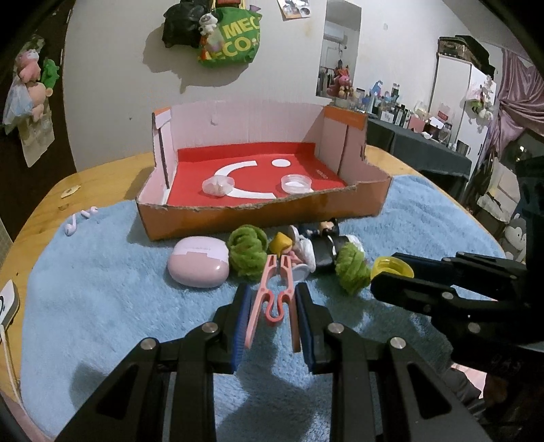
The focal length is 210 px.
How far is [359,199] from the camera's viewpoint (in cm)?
21.3

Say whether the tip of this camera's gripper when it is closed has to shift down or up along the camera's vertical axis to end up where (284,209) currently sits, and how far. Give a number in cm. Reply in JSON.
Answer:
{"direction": "up", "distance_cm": 5.9}

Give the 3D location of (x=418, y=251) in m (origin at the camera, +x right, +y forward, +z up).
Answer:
(0.174, 0.204, -0.019)

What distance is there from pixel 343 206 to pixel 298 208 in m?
0.059

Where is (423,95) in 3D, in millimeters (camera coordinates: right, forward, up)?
(1428, 1228, 1323)

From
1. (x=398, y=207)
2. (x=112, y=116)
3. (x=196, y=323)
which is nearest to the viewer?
(x=196, y=323)

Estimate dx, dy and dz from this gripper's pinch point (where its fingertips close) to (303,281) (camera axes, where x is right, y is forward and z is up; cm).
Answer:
(2.6, 3.7, -0.3)

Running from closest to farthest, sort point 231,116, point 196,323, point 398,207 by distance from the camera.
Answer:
point 196,323 < point 398,207 < point 231,116

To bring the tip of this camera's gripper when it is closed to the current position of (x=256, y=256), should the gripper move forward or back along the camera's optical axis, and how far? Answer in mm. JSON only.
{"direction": "forward", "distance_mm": 22}

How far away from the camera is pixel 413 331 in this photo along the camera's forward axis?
130 millimetres

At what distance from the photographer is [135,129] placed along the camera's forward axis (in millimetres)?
985

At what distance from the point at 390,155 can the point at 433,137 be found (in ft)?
3.754

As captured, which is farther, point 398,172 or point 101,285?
point 398,172

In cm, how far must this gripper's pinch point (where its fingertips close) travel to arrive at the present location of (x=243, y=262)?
3.3

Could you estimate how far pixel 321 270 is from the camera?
166 mm

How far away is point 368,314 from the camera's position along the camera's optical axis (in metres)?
0.145

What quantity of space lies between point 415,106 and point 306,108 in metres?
1.853

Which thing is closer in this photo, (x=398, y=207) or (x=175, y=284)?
(x=175, y=284)

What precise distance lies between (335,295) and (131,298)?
16.8 centimetres

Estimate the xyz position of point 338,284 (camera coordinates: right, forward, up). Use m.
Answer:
(0.056, 0.167, -0.041)

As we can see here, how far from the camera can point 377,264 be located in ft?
0.411

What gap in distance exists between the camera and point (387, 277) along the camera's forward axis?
105mm

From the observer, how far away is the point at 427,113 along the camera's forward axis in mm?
1241

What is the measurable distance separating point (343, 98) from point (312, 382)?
1524mm

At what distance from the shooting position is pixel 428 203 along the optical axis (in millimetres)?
304

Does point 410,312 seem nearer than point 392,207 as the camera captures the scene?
Yes

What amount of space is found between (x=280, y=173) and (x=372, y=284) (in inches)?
9.59
